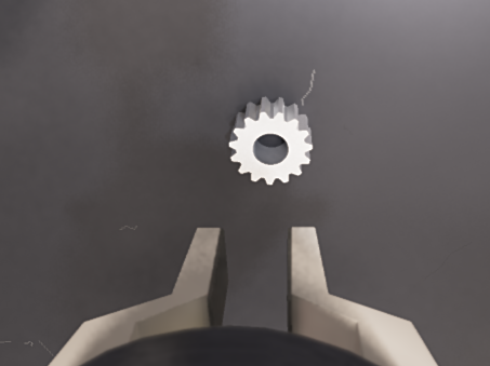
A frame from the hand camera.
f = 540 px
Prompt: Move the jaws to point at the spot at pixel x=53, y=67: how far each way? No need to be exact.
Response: Go 8 centimetres left and 2 centimetres up.

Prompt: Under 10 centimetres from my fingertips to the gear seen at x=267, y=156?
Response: yes

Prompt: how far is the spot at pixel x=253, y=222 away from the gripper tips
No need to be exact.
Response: 9 centimetres from the fingertips.

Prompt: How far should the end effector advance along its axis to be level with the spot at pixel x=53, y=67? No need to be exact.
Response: Approx. 7 centimetres.

